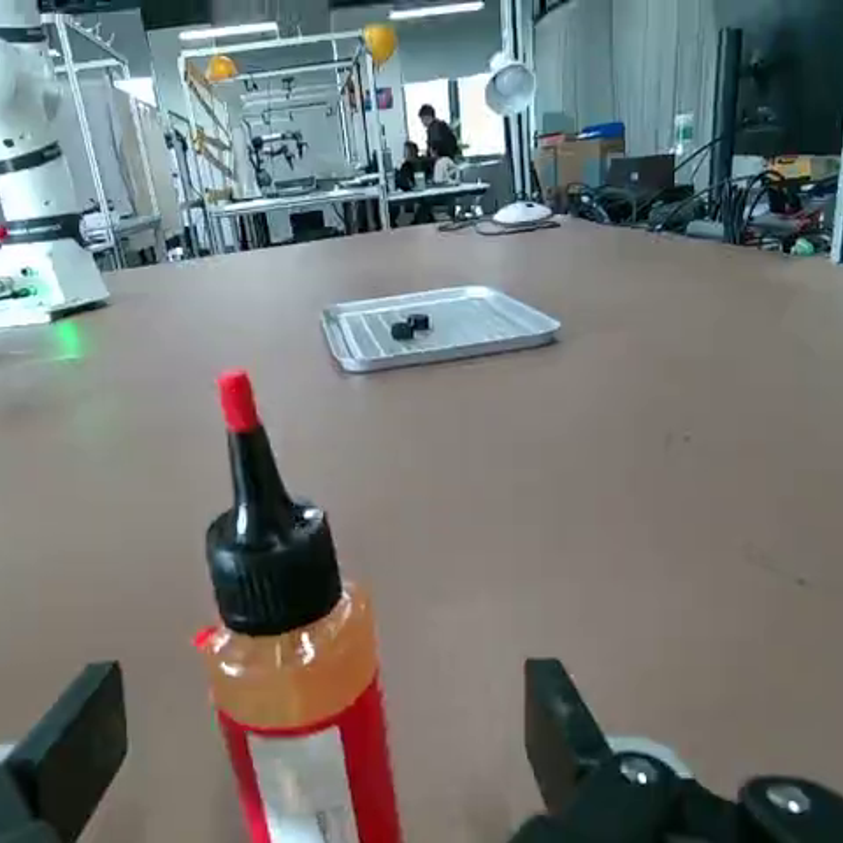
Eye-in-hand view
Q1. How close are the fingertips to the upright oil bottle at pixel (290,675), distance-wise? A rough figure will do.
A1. 2 inches

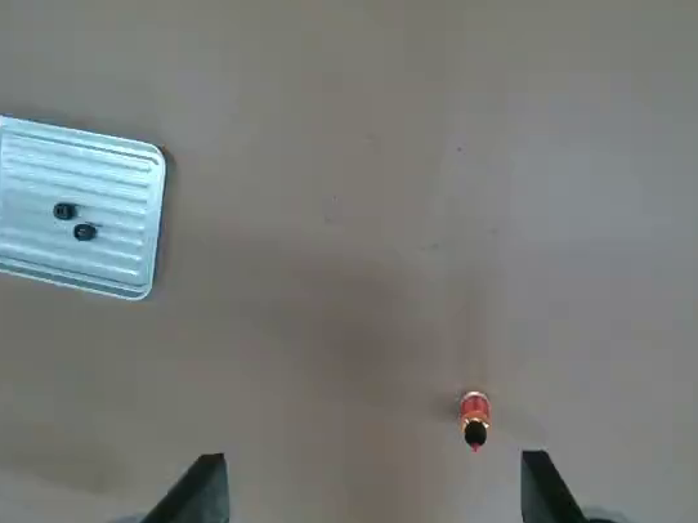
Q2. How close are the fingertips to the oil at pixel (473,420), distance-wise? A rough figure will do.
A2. 16 inches

